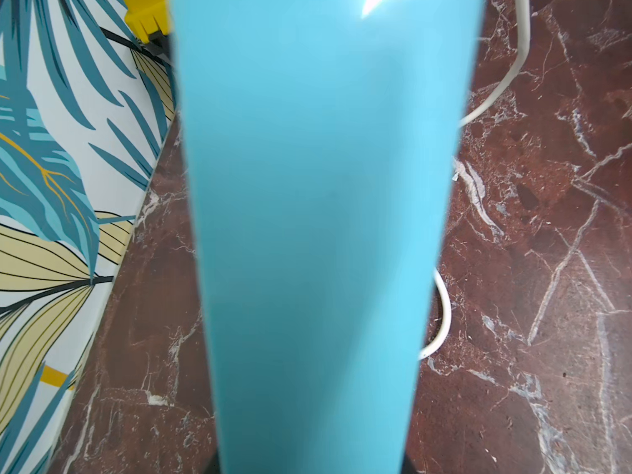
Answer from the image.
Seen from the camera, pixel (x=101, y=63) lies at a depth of 18.6 inches.
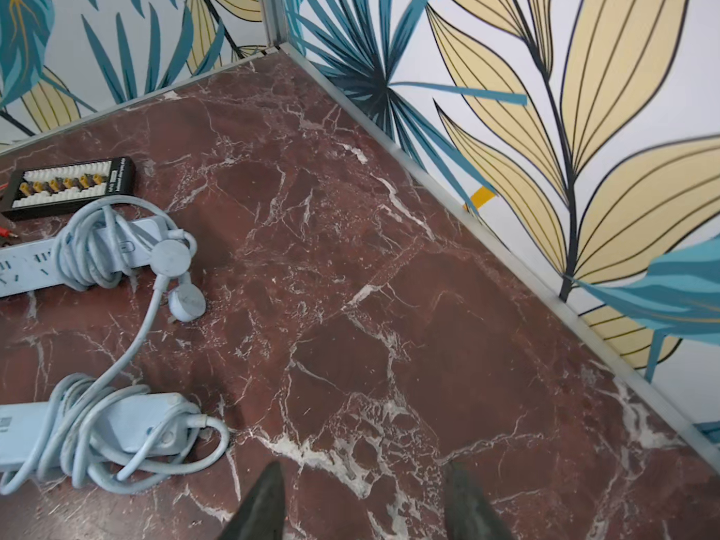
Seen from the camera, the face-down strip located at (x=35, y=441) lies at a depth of 10.4 inches.
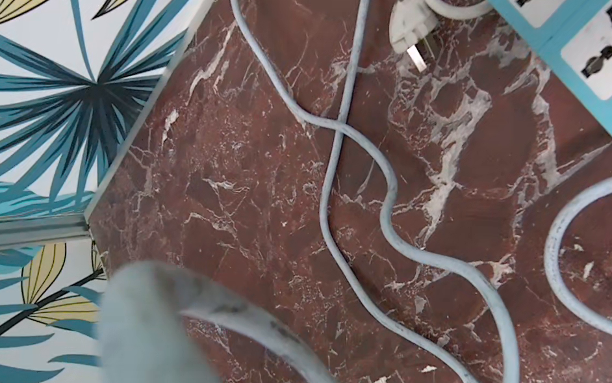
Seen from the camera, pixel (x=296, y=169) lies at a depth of 16.8 inches.
